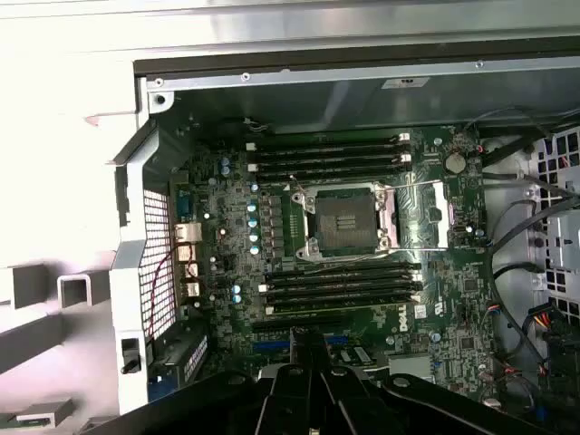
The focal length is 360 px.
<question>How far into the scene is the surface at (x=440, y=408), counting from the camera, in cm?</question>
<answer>9.5 centimeters</answer>
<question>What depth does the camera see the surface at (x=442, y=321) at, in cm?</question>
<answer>35.9 centimeters</answer>
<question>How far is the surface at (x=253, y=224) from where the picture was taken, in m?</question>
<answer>0.346 meters</answer>
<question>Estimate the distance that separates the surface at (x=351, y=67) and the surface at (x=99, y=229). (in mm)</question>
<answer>299 millimeters</answer>
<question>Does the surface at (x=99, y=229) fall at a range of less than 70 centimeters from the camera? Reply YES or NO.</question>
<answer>YES</answer>
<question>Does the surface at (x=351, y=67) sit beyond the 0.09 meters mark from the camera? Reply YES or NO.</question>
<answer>YES</answer>
